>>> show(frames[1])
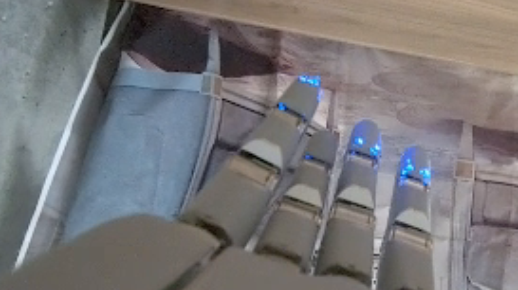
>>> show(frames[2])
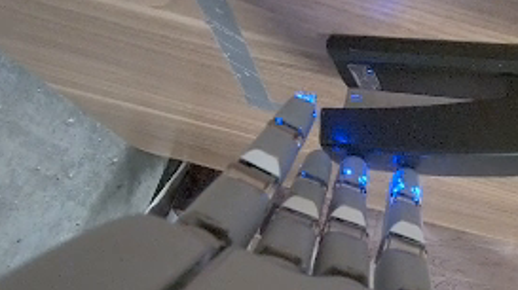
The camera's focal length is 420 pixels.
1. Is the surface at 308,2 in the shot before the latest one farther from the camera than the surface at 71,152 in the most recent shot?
no
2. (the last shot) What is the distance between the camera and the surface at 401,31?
19.4 cm
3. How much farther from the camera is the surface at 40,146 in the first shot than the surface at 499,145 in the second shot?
47.8 cm
